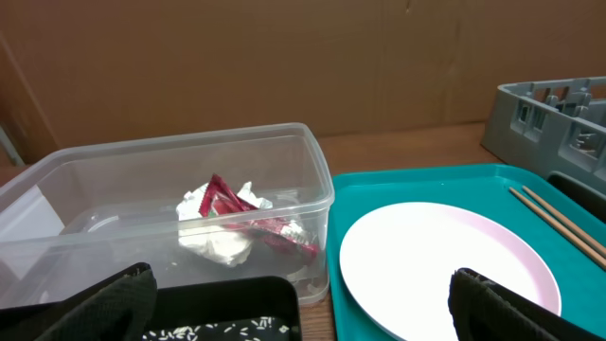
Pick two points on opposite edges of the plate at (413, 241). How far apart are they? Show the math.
True span ≈ 18.3 cm
Opposite edges: (341, 271), (550, 271)
Apparent span = 550 - 341 = 209 px
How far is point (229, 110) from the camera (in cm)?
59.0
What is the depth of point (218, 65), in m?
0.547
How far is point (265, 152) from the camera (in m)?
0.405
